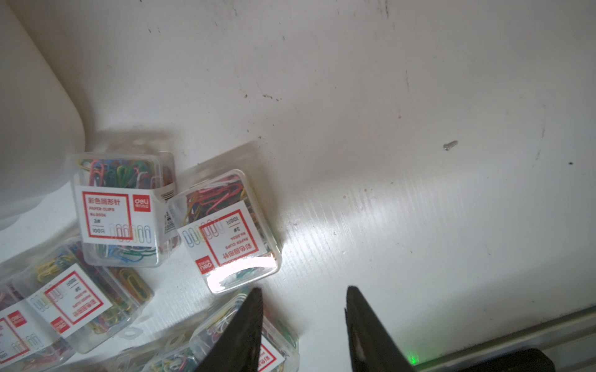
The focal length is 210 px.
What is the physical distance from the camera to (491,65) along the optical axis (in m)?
0.14

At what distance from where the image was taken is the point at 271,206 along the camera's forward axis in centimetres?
15.1

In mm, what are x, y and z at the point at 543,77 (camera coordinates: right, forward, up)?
(160, 138, 65)

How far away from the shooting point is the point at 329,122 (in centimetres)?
14.1

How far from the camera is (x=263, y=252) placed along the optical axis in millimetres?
133

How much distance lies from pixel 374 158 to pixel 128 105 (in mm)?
169

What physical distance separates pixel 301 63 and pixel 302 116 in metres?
0.03

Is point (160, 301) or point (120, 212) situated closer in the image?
point (120, 212)

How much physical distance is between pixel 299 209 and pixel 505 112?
15.3cm

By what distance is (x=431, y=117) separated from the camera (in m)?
0.14

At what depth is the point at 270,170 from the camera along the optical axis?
14.6 cm

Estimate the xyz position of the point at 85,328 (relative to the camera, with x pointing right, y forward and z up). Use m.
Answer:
(-0.151, 0.146, -0.095)

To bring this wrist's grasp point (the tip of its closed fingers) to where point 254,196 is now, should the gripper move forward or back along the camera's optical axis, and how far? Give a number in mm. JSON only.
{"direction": "forward", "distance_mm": 43}

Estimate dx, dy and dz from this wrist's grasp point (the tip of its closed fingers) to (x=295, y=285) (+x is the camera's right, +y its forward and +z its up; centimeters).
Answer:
(-0.5, 6.6, -2.3)

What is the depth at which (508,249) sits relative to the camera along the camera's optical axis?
156 mm

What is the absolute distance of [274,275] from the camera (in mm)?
160

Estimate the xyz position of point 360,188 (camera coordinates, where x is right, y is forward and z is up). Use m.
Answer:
(0.042, 0.149, -0.004)

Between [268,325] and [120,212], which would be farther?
[268,325]

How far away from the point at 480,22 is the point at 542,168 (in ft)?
0.34

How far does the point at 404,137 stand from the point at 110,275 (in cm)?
22.3

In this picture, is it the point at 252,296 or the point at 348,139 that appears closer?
the point at 252,296

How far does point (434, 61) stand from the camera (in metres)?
0.14

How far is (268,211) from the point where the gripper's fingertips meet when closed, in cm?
6.9

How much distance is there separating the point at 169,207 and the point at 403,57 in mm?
177

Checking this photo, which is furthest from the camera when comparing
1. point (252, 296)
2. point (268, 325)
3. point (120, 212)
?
point (268, 325)

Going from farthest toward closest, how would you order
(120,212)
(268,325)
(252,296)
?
(268,325) > (120,212) > (252,296)

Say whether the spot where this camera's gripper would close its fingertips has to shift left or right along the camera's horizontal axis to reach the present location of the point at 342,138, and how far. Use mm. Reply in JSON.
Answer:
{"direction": "right", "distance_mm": 27}
